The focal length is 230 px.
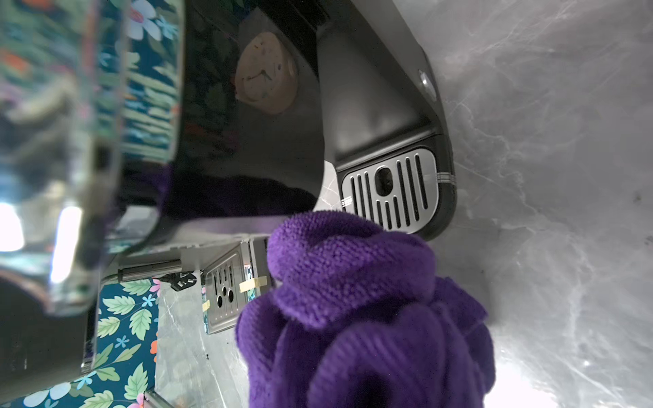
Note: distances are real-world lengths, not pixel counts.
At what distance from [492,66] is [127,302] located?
0.94 m

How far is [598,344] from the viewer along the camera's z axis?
0.14 metres

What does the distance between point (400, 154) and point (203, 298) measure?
409 mm

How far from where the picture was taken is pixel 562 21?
172 mm

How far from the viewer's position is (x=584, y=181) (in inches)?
6.13

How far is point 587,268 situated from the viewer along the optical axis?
0.15 meters

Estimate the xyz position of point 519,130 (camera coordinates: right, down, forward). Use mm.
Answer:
(144, -50, 181)

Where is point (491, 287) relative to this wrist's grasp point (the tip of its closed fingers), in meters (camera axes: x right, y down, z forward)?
(0.122, 0.015, 0.087)

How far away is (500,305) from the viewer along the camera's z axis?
0.18 meters

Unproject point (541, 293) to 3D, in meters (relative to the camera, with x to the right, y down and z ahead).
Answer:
(0.145, 0.063, 0.163)

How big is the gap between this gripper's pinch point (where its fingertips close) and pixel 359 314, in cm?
3.8

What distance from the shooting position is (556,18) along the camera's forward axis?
0.572 ft

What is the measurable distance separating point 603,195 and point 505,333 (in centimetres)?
11.0

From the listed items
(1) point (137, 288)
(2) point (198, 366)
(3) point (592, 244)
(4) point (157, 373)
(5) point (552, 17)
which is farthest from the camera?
(1) point (137, 288)

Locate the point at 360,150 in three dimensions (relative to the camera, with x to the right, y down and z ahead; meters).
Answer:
(0.024, -0.047, 0.237)

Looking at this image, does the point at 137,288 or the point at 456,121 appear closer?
the point at 456,121

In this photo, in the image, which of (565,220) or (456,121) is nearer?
(565,220)

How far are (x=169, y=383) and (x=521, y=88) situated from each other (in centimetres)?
83.7

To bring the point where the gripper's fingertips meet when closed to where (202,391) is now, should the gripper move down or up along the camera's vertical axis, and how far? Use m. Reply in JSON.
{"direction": "down", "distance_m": 0.305}

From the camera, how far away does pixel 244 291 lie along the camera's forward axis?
1.102ft

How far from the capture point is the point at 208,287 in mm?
400

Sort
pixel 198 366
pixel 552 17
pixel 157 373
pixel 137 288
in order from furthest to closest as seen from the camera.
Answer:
pixel 137 288 → pixel 157 373 → pixel 198 366 → pixel 552 17

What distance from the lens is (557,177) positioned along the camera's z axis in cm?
16.5

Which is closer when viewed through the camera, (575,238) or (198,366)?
(575,238)

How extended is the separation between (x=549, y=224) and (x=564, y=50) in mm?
122

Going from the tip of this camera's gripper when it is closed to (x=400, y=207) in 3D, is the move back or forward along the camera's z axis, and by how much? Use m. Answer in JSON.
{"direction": "forward", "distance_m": 0.116}

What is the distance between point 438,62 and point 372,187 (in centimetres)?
13.2
